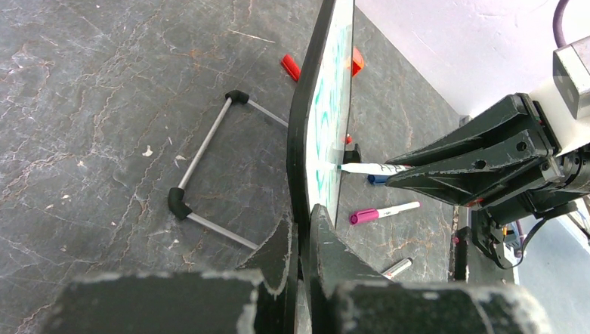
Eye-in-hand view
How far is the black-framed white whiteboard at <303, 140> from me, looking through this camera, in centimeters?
10.5 cm
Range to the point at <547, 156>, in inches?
9.2 in
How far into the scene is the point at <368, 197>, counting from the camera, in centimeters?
39.5 cm
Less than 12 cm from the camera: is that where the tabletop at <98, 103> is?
No
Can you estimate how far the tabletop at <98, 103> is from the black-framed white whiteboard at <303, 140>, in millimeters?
224 mm
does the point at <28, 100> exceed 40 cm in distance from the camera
No
